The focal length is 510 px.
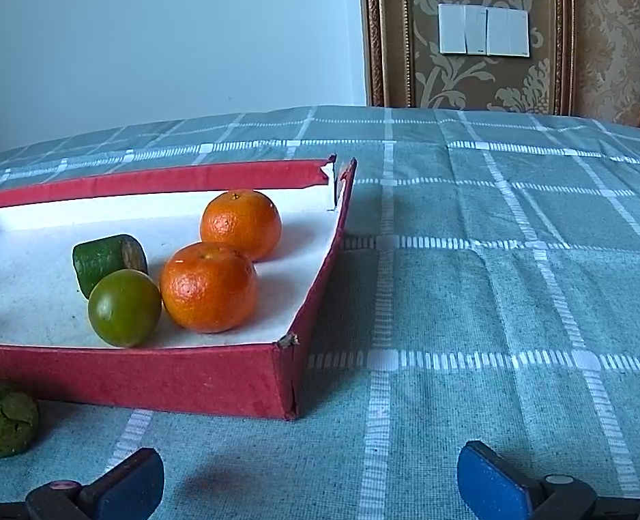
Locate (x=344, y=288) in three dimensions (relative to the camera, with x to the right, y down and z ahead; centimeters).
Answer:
(1.2, 1.4, 25.6)

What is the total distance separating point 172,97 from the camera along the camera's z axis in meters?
0.86

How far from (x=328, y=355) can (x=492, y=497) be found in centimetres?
11.3

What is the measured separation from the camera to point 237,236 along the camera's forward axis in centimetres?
26.6

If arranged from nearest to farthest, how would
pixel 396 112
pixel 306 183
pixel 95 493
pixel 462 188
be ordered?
pixel 95 493, pixel 306 183, pixel 462 188, pixel 396 112

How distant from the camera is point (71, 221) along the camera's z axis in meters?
0.35

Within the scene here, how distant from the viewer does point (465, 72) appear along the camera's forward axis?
83.5 cm

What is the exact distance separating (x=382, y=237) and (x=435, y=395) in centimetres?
13.6

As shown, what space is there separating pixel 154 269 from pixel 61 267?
6.9cm

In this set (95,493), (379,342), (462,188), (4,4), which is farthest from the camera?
(4,4)

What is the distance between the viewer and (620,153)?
45.9cm

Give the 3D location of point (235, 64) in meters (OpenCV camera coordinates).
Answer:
(-0.146, -0.348, 0.851)

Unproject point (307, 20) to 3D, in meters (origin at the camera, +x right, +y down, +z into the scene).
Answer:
(-0.021, -0.424, 0.834)

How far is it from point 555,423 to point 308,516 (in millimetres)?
96

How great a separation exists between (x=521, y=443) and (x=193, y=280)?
146 mm

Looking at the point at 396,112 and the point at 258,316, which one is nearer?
the point at 258,316

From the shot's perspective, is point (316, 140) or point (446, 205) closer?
point (446, 205)

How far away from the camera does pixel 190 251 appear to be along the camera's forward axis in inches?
8.94

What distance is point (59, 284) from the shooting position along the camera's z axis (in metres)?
0.28

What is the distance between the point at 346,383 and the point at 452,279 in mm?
94

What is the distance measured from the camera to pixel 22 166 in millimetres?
594

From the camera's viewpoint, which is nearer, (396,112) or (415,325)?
(415,325)

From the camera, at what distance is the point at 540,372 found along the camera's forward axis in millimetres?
190
